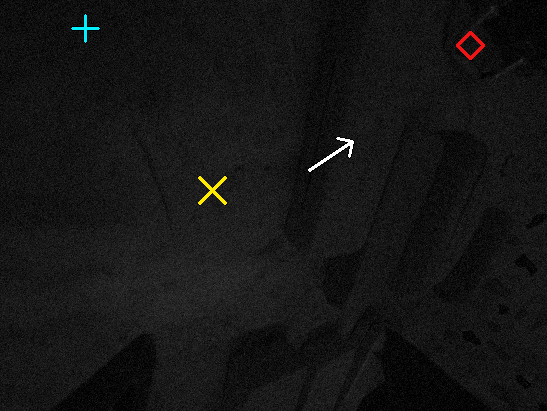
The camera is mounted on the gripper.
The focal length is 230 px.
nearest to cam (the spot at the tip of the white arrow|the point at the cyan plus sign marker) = point at the cyan plus sign marker
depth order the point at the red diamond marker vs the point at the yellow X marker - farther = point at the red diamond marker
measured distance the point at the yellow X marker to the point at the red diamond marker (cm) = 28.4
